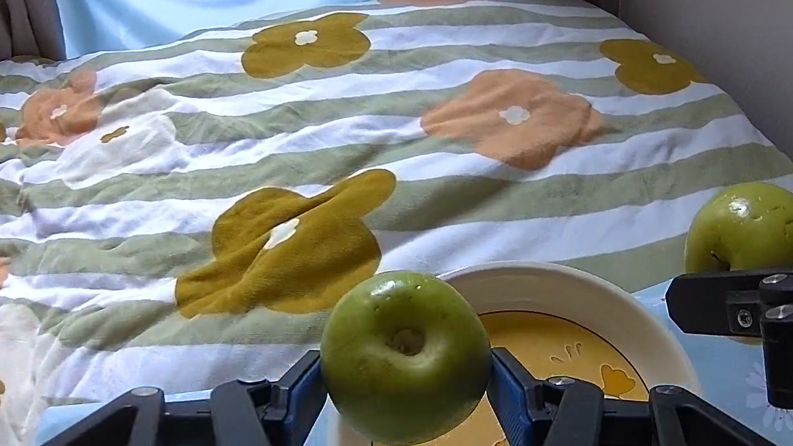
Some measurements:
[INFO] estimated width of the green apple @ column 406, row 356: 4.5 centimeters
[INFO] more distant of the daisy-print cloth @ column 165, row 216 / the green apple @ column 406, row 356: the daisy-print cloth
[INFO] measured distance the green apple @ column 406, row 356 to the daisy-print cloth @ column 165, row 216: 63.0 centimeters
